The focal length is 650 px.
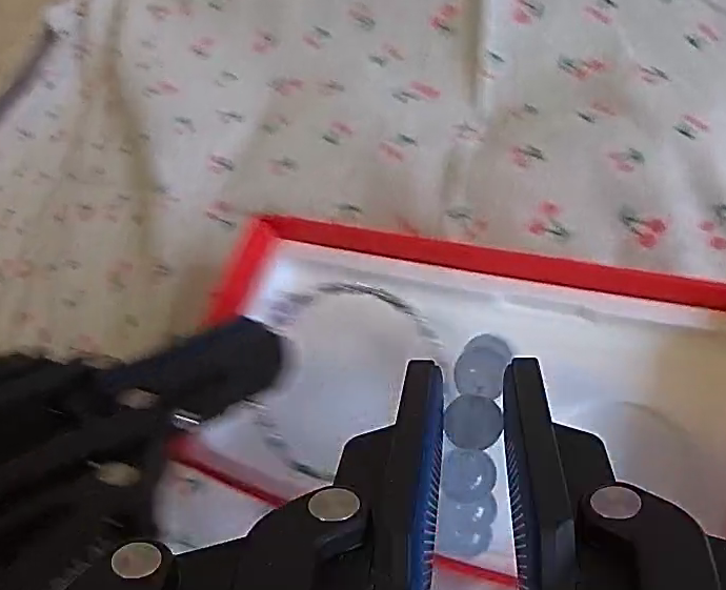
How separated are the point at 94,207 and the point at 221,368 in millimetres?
235

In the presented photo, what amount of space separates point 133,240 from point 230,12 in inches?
5.93

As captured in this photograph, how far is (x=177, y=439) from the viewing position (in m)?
0.143

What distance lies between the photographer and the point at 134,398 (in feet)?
0.482

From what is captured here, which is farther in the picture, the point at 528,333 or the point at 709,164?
the point at 709,164

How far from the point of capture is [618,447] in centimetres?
17.0

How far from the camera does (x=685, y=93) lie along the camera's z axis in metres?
0.231

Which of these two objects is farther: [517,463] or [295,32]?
[295,32]

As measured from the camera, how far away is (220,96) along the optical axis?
1.107ft

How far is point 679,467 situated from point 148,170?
27.5cm

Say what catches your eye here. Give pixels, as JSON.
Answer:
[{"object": "pale blue bead bracelet", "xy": [474, 427]}]

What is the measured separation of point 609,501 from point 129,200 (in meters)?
0.316

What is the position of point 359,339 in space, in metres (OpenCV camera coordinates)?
(-0.001, 0.015, 0.215)

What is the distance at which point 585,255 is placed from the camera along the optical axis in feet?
0.739

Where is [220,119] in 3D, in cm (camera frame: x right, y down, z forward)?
(-7.7, -9.0, 32.8)

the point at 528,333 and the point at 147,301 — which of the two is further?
the point at 147,301

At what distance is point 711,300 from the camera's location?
0.534 ft

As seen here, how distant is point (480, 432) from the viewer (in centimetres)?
12.0
